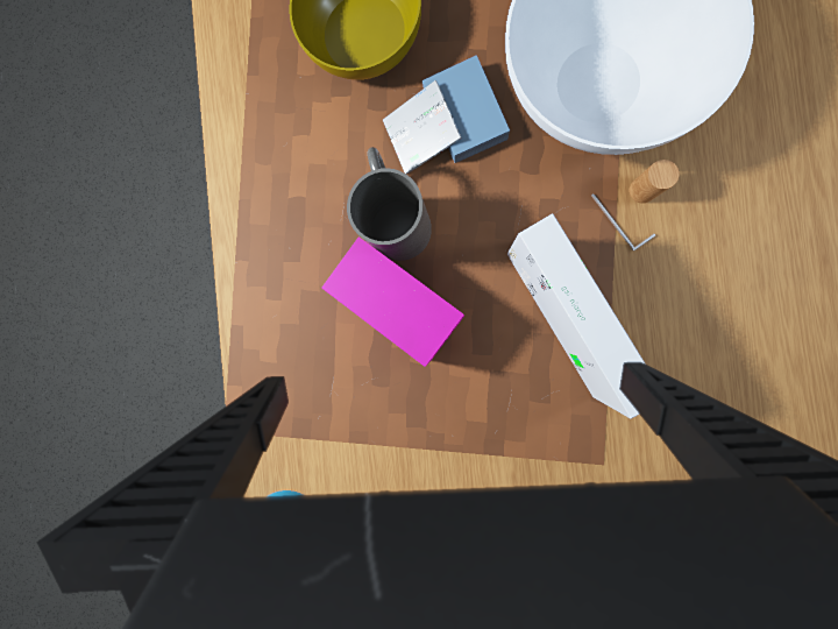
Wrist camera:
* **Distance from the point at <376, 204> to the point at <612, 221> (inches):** 10
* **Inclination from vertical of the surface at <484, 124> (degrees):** 90
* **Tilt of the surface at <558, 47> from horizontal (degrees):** 38
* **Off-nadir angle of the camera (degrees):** 6
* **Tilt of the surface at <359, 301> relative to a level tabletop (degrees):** 0
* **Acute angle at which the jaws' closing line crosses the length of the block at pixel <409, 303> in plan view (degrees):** 39
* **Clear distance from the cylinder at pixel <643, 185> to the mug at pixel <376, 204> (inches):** 8
